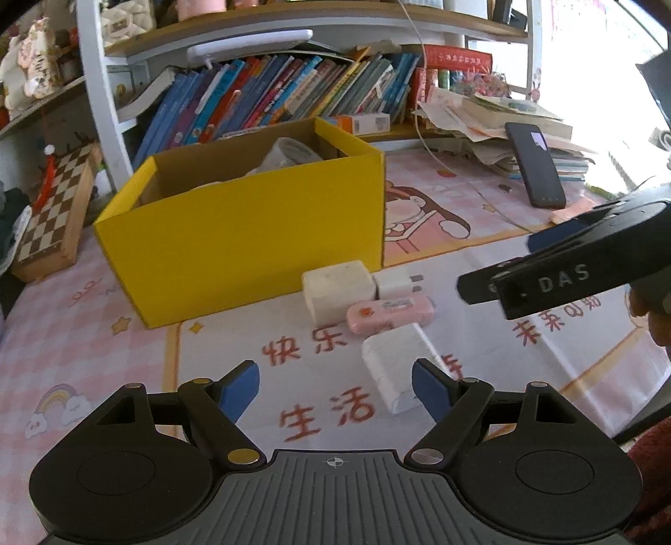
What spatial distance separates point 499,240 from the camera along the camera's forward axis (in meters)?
0.336

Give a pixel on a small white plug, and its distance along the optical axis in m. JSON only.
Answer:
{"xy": [396, 284], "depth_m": 0.250}

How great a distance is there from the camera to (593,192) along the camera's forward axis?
47.2cm

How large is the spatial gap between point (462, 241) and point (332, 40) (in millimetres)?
614

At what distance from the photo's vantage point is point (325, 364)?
0.743 feet

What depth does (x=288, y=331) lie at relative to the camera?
9.94 inches

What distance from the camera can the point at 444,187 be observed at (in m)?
0.458

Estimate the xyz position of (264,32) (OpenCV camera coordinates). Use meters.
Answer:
(-0.155, -0.556, 0.492)

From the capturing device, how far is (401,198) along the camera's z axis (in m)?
0.429

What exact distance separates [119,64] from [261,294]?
0.586 m

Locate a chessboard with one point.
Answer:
(55,214)

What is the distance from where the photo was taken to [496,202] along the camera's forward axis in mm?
412

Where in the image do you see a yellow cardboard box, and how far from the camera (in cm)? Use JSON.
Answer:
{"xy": [252, 247], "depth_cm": 24.2}

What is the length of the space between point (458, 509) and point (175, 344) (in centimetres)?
26.1

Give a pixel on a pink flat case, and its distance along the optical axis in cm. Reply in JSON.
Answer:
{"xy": [390, 312], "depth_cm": 23.7}

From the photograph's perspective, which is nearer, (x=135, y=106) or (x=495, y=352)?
(x=495, y=352)

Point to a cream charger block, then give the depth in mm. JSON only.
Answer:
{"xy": [338, 289], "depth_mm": 247}

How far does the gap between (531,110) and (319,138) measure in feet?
1.414

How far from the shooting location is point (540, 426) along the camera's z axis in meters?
0.062

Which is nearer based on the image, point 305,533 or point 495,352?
point 305,533

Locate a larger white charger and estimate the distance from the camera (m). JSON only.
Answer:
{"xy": [396, 369], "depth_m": 0.190}

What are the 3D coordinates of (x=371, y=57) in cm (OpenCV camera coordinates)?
(7.6, -50.3, 54.0)

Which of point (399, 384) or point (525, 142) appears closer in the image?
point (399, 384)
